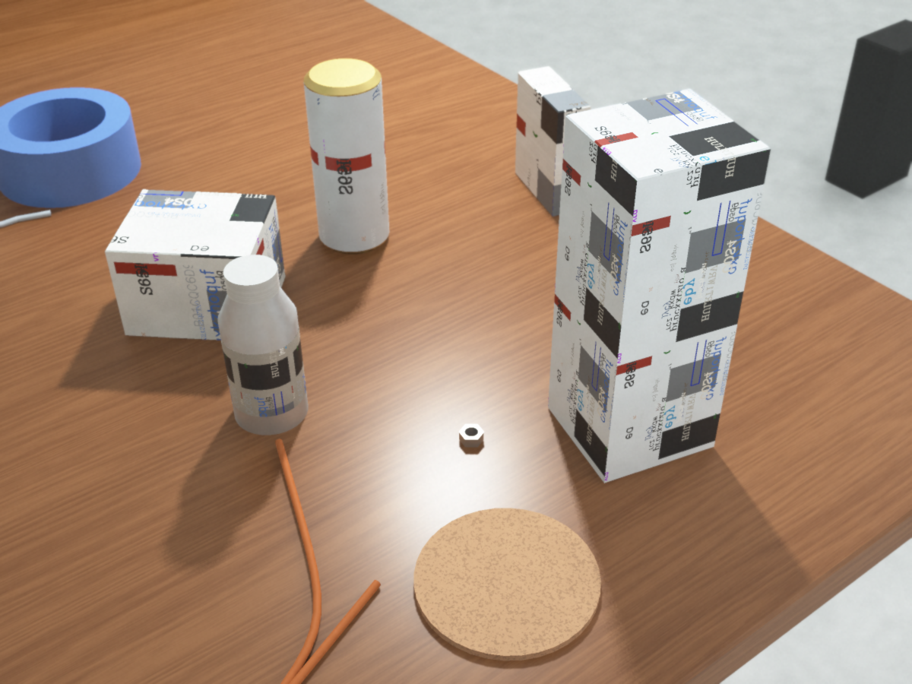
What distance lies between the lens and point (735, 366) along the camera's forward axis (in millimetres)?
717

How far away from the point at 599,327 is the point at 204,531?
0.797ft

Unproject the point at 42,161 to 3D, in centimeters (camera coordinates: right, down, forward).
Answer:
(-31.8, -13.9, 85.0)

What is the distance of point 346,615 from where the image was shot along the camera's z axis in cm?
55.9

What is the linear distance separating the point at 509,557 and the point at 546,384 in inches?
5.85

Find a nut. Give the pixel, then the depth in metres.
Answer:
(471, 432), 0.666 metres

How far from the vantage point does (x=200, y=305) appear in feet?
2.376

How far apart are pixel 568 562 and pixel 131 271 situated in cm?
33.7

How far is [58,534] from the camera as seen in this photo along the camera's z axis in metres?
0.608

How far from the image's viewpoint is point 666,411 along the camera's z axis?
62.0 cm

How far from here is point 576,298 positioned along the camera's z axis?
60.6 cm

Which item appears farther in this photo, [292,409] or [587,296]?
[292,409]

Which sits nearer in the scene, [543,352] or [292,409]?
[292,409]

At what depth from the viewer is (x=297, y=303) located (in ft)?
2.539

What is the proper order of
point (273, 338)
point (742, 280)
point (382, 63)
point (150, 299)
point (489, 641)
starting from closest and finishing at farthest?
point (489, 641), point (742, 280), point (273, 338), point (150, 299), point (382, 63)

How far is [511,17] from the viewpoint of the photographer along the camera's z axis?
9.428 feet

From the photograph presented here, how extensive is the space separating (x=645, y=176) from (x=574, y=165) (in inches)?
2.43

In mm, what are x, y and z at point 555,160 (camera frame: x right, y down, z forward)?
(75, -136, 829)

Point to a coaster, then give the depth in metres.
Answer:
(507, 584), 0.574 metres
